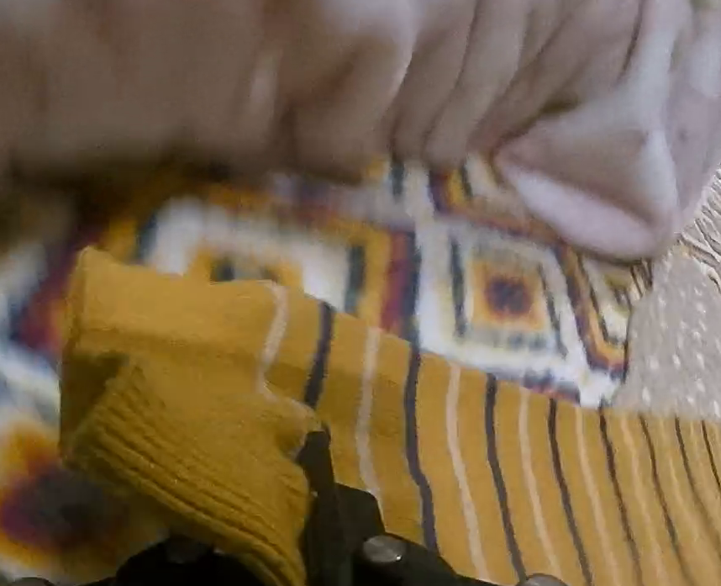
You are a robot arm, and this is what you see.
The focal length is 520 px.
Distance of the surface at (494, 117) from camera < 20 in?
yes
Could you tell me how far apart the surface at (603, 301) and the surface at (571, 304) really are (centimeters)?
roughly 4.5 cm
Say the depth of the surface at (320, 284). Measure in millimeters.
Estimated at 219 mm.
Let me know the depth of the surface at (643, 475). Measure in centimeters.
Somewhere near 20.6 cm.
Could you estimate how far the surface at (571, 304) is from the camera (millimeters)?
Approximately 307 mm.
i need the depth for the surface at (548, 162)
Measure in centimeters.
Estimated at 33.8 cm.
